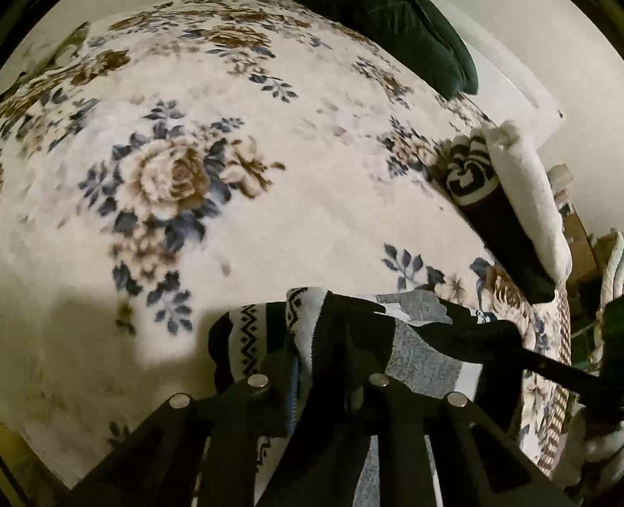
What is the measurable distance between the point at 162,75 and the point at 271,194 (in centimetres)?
29.9

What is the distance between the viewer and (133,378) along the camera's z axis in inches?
5.41

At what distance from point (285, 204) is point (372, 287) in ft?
0.38

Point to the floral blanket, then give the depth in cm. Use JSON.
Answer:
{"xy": [188, 181], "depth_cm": 21.7}

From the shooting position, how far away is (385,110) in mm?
437

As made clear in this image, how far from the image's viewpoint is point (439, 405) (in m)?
0.06

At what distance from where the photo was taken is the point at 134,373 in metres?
0.14

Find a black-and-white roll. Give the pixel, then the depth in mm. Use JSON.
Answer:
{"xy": [471, 169], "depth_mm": 335}

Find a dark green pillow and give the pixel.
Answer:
[396,23]

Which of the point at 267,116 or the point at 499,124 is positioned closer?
the point at 267,116

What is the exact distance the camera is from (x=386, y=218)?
28.9 cm

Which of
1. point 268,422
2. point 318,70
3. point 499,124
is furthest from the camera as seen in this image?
point 499,124

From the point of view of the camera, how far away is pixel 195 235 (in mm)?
199

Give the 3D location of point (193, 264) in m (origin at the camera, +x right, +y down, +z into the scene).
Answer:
(-0.095, 0.008, 0.189)

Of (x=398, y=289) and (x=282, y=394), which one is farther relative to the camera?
(x=398, y=289)

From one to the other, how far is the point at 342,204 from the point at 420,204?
130 millimetres

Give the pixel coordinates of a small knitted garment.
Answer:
(421, 356)

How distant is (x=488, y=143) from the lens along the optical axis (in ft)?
1.14

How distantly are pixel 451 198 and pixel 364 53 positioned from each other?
0.61 meters

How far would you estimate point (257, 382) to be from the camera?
7.1 cm

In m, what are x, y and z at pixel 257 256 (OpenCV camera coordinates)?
(-0.046, 0.002, 0.212)
